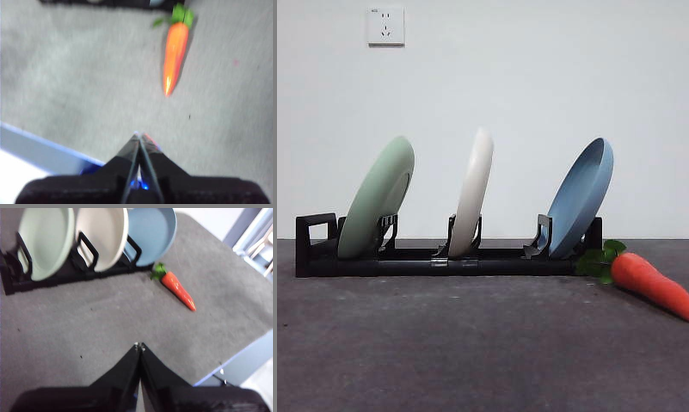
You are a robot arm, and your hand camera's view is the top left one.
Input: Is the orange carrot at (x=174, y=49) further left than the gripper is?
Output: No
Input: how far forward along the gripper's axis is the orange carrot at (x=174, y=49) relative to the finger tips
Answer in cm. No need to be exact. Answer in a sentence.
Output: In the gripper's forward direction, the gap from the tips to the orange carrot at (x=174, y=49) measures 25cm.
